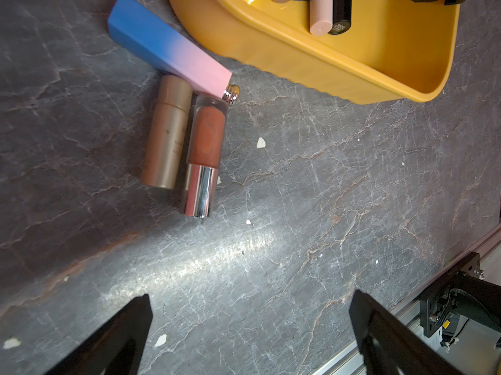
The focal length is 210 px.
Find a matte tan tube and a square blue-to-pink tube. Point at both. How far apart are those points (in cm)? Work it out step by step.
Matte tan tube: pixel (166, 132), depth ≈ 12.8 cm
Square blue-to-pink tube: pixel (169, 48), depth ≈ 12.5 cm
Difference across the image ≈ 4.6 cm
Depth difference = 12.8 - 12.5 = 0.3 cm
Straight-line distance = √(difference across the image² + depth difference²) = √(4.6² + 0.3²) = 4.6 cm
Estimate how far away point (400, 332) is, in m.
0.07
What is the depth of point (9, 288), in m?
0.12
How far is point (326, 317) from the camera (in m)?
0.23
